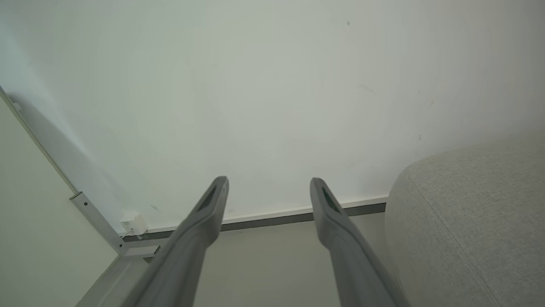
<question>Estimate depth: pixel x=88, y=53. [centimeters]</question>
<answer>About 62.0 centimeters</answer>
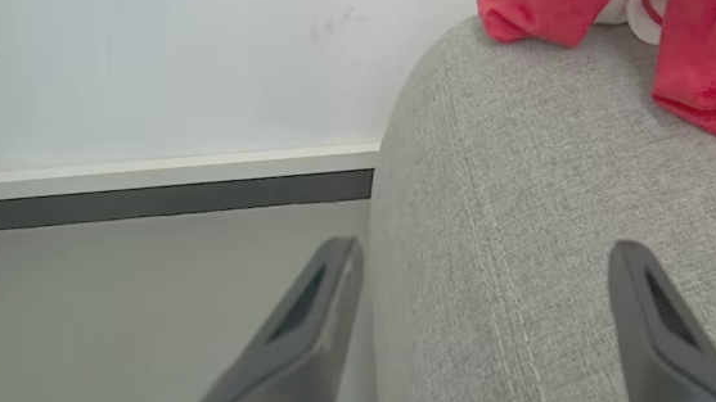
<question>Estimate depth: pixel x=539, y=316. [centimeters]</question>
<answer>About 17.8 centimeters</answer>
